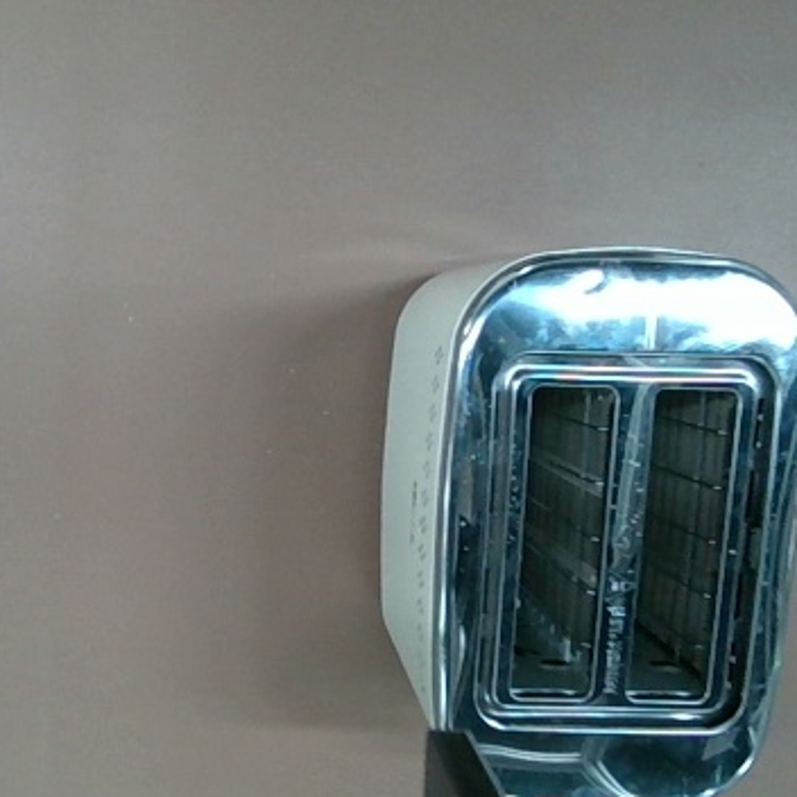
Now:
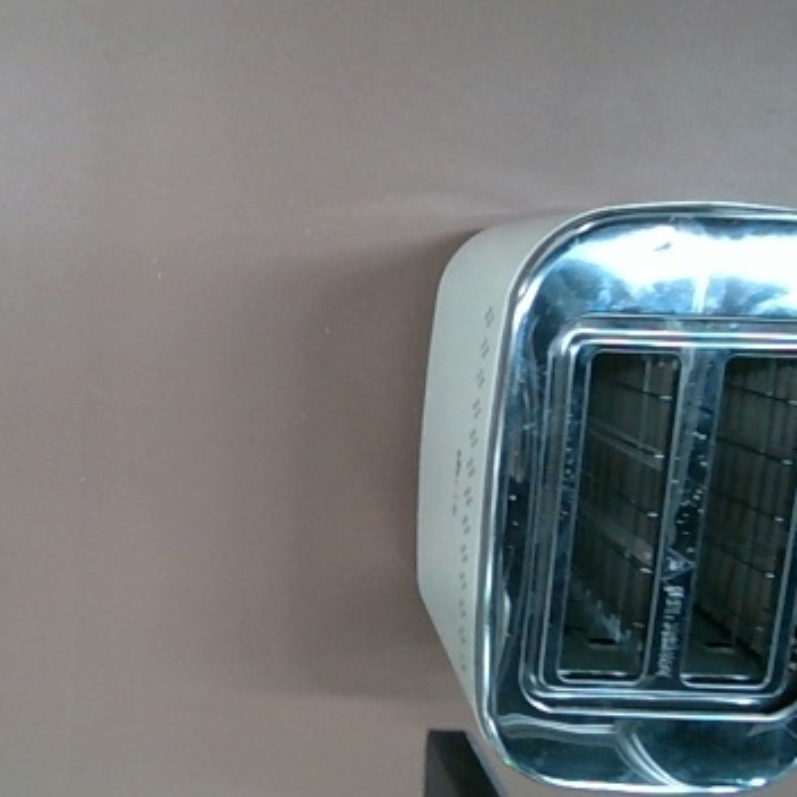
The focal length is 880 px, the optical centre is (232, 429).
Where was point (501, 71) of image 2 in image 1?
[451, 127]
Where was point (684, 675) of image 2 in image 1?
[630, 692]
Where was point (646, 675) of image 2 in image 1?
[594, 693]
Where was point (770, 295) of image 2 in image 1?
[694, 333]
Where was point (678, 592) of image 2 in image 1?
[620, 611]
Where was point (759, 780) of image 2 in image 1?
[705, 792]
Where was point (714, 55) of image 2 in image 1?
[647, 113]
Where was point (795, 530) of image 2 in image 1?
[727, 552]
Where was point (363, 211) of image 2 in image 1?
[324, 258]
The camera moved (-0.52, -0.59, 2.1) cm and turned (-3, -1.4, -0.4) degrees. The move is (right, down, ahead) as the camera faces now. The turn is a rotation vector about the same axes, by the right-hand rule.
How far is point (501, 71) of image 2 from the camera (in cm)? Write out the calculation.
Match in image 1: (451, 127)
Lens distortion: small
With the camera's turn undone = (451, 127) rotated by (3, 1.4, 0.4) degrees = (481, 74)
Disparity in x = 481 − 501 = -20 px
Pixels from centre = 481 − 232 = 249 px
Depth = (focal length × move right − pixels from centre × move ahead) ÷ disparity = (880 × (-0.52) − 249 × 2.1) ÷ (-20) = (-457.6 − 522.9) ÷ (-20) = -980.5 ÷ (-20) = 49.0 cm
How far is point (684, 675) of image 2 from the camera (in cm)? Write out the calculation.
Match in image 1: (630, 692)
Lens distortion: small
With the camera's turn undone = (630, 692) rotated by (3, 1.4, 0.4) degrees = (649, 648)
Disparity in x = 649 − 684 = -35 px
Pixels from centre = 649 − 232 = 417 px
Depth = (focal length × move right − pixels from centre × move ahead) ÷ disparity = (880 × (-0.52) − 417 × 2.1) ÷ (-35) = (-457.6 − 875.7) ÷ (-35) = -1333.3 ÷ (-35) = 38.1 cm
